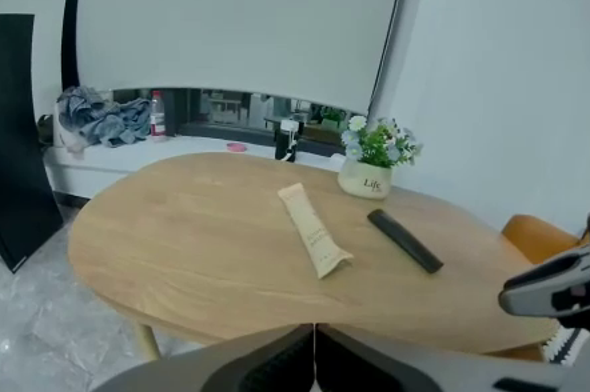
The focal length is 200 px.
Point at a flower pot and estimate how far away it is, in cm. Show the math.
Position in the image: (359, 179)
Edges: (361, 197), (368, 164)
Size in pixels = √((368 − 361)² + (197 − 164)²) = 34 px
Actual size ≈ 7.4 cm
Distance from the camera = focal length × actual size ÷ size in pixels = 200 × 7.4 ÷ 34 = 43.5 cm
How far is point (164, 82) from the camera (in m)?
0.679
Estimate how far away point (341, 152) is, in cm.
95.8
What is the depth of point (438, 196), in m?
0.731
